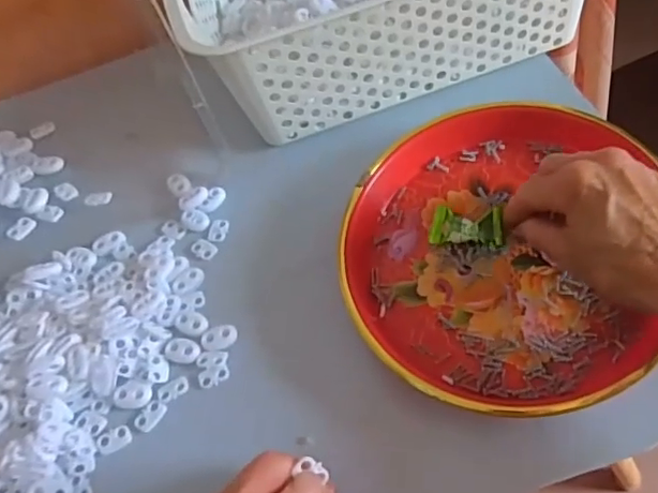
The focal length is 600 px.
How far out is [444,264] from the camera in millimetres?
393

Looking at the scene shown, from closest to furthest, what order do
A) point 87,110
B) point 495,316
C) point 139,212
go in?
point 495,316
point 139,212
point 87,110

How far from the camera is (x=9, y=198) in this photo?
1.651ft

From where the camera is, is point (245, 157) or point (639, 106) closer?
point (245, 157)

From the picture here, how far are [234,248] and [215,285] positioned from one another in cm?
3.1

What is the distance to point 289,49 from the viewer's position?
401 millimetres

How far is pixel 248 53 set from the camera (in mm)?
395

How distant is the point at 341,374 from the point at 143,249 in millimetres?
177

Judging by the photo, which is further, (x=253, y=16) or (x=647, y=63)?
(x=647, y=63)

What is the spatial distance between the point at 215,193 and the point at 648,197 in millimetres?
306

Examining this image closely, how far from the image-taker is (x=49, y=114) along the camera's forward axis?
1.828ft

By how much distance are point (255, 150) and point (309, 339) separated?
0.533ft

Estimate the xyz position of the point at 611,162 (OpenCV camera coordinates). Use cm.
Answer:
(15.5, -4.6, 30.6)

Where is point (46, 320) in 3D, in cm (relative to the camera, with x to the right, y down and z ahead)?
(-17.7, 4.8, 43.5)

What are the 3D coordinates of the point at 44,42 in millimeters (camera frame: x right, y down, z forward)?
(-271, -202, 652)

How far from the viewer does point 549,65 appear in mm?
459

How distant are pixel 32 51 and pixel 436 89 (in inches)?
16.33

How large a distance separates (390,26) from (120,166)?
0.234 m

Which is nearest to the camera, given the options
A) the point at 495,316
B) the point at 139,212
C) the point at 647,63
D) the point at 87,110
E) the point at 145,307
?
the point at 495,316

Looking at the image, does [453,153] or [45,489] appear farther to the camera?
[453,153]

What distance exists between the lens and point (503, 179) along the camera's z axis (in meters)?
0.416

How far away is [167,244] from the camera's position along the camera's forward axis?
46.0 centimetres

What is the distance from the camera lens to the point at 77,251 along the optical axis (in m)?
0.470
